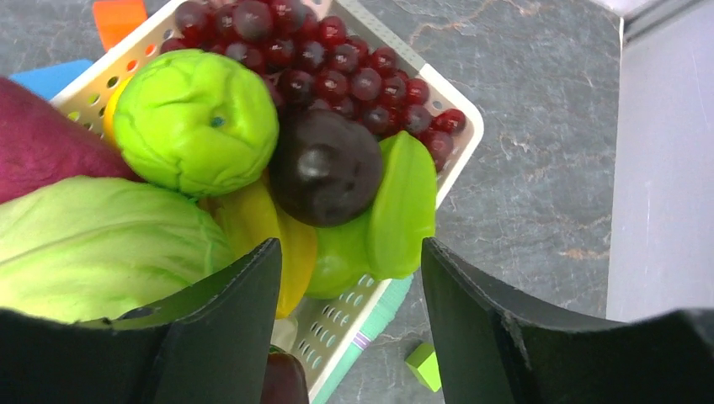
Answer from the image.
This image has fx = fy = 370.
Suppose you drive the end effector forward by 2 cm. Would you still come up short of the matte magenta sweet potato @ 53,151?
Yes
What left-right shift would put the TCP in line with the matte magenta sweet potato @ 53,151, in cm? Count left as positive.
+12.7
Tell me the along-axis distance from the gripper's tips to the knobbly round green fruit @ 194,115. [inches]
1.2
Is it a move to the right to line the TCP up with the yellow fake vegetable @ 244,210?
No
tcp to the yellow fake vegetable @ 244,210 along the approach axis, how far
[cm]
3.0
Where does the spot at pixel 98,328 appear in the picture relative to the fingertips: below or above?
Below
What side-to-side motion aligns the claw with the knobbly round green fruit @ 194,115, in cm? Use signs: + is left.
+5.8
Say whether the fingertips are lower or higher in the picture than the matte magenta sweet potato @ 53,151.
Lower
